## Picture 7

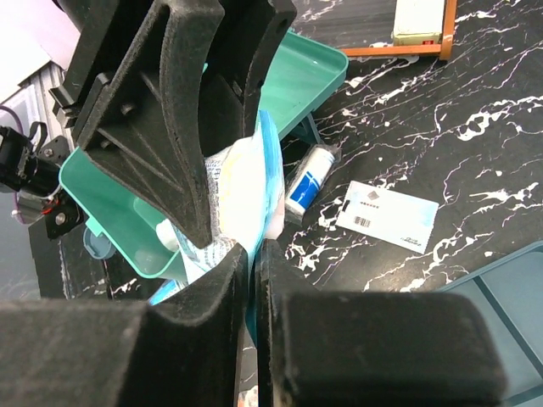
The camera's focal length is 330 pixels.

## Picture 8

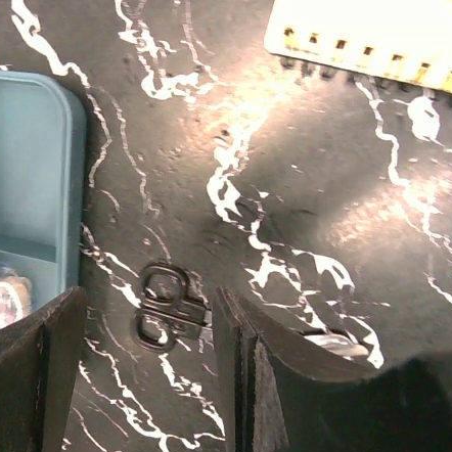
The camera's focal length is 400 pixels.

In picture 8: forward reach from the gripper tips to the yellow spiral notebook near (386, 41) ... 10 centimeters
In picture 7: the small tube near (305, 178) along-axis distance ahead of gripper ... 20 centimeters
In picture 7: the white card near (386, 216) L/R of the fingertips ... right
